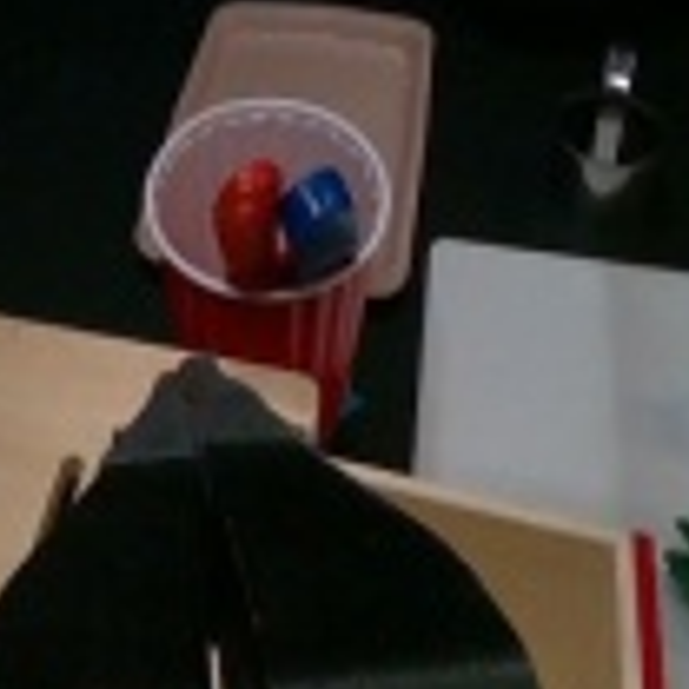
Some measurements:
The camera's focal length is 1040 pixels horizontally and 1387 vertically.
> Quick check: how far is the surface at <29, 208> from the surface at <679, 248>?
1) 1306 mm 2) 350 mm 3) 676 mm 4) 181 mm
2
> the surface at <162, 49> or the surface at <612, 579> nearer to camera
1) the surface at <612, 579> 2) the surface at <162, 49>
1
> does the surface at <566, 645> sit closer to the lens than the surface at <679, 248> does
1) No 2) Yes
2
